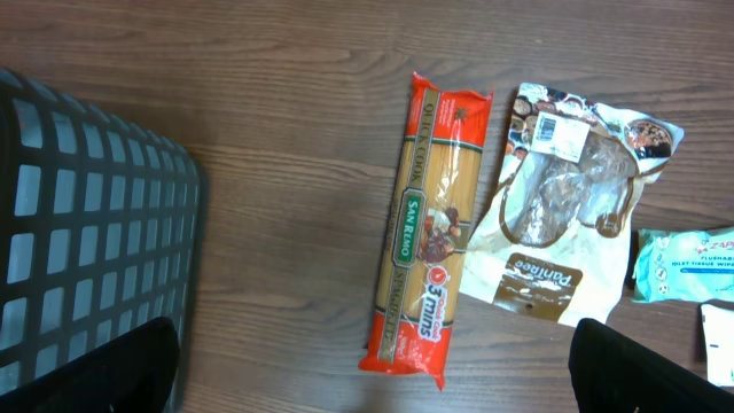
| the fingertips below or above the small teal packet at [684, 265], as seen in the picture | below |
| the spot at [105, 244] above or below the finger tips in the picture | above |
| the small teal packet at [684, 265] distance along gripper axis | 22 centimetres |
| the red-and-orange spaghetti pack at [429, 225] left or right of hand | right |
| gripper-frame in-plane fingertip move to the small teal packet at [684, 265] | right by 30 centimetres, down by 13 centimetres |
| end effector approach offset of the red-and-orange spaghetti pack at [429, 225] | 25 centimetres |
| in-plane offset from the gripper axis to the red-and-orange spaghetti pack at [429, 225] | right by 6 centimetres, down by 11 centimetres |
